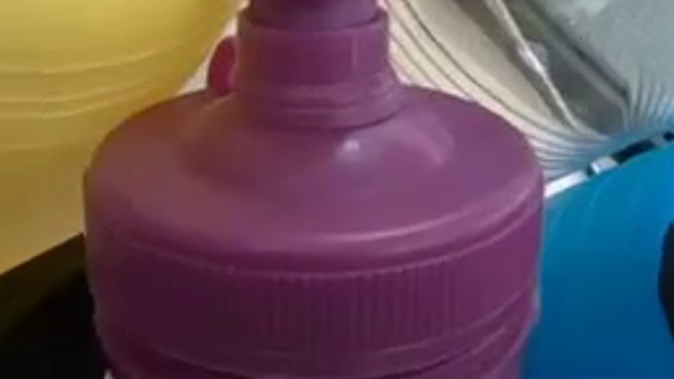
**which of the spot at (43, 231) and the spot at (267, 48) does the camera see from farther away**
the spot at (43, 231)

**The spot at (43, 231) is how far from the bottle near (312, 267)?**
61mm

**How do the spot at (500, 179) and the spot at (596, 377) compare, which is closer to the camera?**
the spot at (500, 179)

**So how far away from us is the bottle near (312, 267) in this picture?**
72mm

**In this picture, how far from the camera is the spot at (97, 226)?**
81mm

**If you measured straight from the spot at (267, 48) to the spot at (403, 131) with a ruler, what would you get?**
15mm

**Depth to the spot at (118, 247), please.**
79mm

